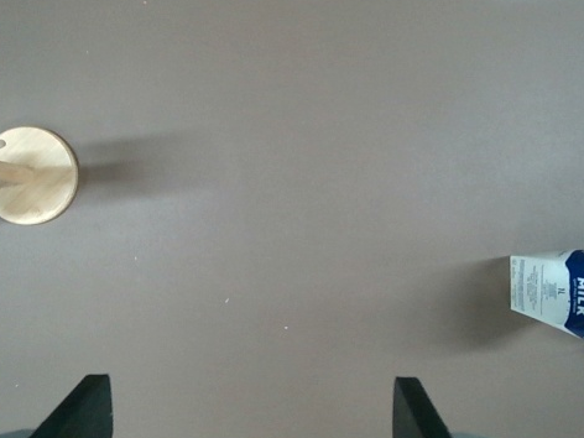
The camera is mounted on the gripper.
Question: Checking: how far is the point at (56, 381) from my camera right now (centimeters)? Roughly is fine.
Answer: Approximately 61 centimeters

Question: Estimate depth: the table at (251, 406). Report lengths in centimeters. Roughly is fine.
Answer: Approximately 62 centimeters

Question: In the actual world, the table at (251, 406) is how far from the point at (386, 295) (centimeters)? Roughly is fine.
Answer: Approximately 23 centimeters

Question: How far back from the lens is the point at (373, 337) (centimeters)? Roughly is fine.
Answer: Approximately 62 centimeters

Question: What's the range from the camera to the point at (279, 57) (centimeters)? Roughly is fine.
Answer: Approximately 62 centimeters

Question: i need the depth for the point at (386, 295)
Report lengths in centimeters. Roughly is fine.
Answer: Approximately 62 centimeters

Question: how far is it the point at (121, 129) to the point at (358, 201)
Report lengths in centimeters. Roughly is fine.
Answer: Approximately 32 centimeters

